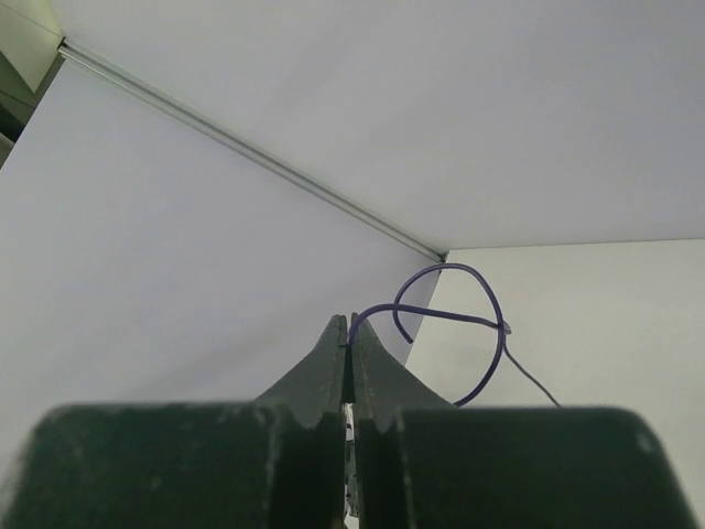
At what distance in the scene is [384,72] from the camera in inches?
20.77

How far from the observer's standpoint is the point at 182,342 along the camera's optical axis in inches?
35.72

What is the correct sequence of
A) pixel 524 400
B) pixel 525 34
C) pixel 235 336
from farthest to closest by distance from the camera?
1. pixel 235 336
2. pixel 524 400
3. pixel 525 34

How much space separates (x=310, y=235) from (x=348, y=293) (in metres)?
0.173

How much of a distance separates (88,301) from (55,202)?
19.8 cm

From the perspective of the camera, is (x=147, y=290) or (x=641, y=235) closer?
(x=641, y=235)

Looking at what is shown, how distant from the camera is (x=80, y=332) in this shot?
831mm

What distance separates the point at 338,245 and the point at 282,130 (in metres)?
0.324

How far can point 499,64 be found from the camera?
1.426 ft

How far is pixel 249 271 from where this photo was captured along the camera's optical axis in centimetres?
96.0

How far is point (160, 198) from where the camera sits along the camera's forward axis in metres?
0.881

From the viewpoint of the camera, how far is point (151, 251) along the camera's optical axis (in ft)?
2.877

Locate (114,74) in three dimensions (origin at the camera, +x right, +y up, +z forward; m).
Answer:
(-0.466, 0.381, 0.828)

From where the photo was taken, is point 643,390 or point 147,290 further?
point 147,290

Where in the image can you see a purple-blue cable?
(485, 320)

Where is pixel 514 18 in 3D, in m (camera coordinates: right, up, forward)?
(0.143, 0.224, 0.377)

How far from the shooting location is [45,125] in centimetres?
79.8

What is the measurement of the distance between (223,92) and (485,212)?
1.705ft
